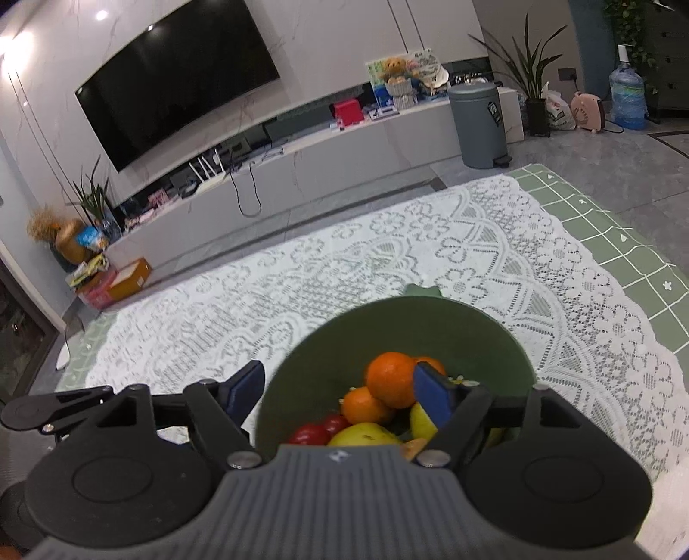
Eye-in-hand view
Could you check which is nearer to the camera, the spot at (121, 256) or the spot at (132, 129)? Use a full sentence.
Between the spot at (121, 256) and the spot at (132, 129), the one that comes first in depth is the spot at (132, 129).
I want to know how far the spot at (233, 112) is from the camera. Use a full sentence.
The camera is separated from the spot at (233, 112) by 161 cm.
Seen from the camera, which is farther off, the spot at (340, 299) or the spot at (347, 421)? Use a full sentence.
Checking the spot at (340, 299) against the spot at (347, 421), the farther from the camera turns out to be the spot at (340, 299).
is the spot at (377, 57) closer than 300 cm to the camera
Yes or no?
yes
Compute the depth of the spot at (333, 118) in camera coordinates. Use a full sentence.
Relative to the camera, the spot at (333, 118) sits at a depth of 172 cm.
